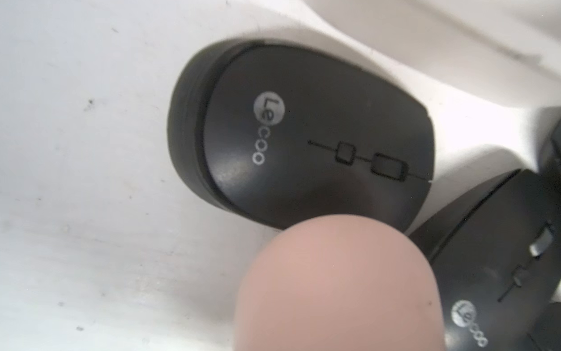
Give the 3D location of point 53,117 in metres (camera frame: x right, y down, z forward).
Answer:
(-0.077, -0.018, 0.124)

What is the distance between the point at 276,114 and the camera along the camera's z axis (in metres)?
0.09

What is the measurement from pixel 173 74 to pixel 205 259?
0.218ft

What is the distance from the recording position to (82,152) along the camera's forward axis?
125mm

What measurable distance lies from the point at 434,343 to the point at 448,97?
0.315 feet

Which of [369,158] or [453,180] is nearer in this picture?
[369,158]

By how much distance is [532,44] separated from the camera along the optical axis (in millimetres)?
58

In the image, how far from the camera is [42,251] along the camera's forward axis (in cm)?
12.7

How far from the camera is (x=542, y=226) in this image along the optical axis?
0.345 feet

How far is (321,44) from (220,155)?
2.41 inches

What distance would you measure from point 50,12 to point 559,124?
0.20 m

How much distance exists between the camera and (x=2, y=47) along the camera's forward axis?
12.3cm

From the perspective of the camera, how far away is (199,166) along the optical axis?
0.10 metres

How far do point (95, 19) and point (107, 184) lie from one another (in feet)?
0.18

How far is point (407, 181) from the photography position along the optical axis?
106 mm

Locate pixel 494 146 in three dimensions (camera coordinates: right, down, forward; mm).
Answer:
(98, -13, 124)

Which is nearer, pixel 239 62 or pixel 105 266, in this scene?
pixel 239 62

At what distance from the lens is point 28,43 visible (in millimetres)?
123

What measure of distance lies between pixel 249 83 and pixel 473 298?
10.2 centimetres

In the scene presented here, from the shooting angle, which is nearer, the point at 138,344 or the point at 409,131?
the point at 409,131

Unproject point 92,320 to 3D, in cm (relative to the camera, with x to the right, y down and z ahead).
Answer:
(-7.0, 5.2, 12.8)
